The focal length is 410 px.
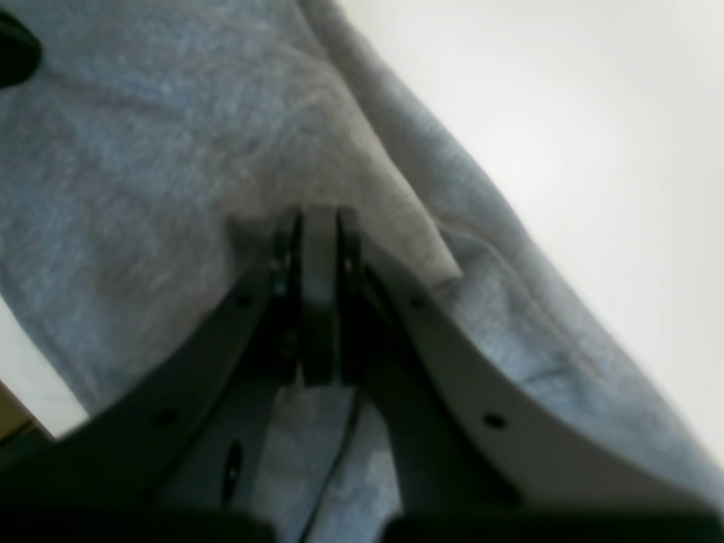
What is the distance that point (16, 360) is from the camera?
0.646 feet

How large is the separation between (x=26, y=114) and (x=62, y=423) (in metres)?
0.15

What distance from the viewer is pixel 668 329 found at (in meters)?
0.17

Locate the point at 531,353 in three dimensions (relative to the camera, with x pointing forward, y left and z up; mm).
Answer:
(155, -61, -30)

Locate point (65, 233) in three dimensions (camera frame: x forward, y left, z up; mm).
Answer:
(150, 114, 15)

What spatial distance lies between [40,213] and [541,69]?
19.9cm

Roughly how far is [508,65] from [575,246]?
0.07m

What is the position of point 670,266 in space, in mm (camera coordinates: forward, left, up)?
(170, -119, 2)

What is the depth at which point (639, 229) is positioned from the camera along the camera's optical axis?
0.17 metres

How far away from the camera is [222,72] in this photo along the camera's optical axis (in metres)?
0.14

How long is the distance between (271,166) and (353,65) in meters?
0.04

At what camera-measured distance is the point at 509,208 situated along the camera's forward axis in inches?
6.09

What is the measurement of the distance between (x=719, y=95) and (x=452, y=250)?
0.11 meters

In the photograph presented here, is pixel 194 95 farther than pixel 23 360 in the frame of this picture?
No

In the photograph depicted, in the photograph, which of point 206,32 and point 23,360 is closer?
point 206,32

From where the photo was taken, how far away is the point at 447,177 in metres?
0.15

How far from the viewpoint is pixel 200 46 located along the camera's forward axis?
0.14 meters

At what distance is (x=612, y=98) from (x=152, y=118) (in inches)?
6.66

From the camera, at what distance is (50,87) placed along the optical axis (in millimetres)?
143

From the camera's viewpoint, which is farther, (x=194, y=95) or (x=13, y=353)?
(x=13, y=353)

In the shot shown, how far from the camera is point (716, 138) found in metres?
0.16
